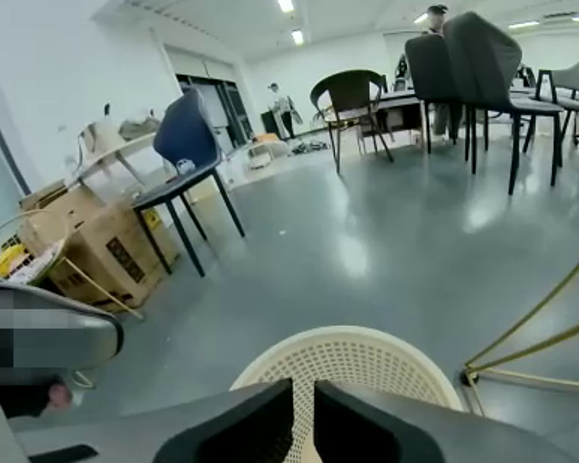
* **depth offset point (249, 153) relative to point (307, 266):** 387.3 cm
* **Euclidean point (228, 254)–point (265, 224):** 30.2 cm
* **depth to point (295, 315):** 69.2 cm
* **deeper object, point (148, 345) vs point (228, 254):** Point (228, 254)
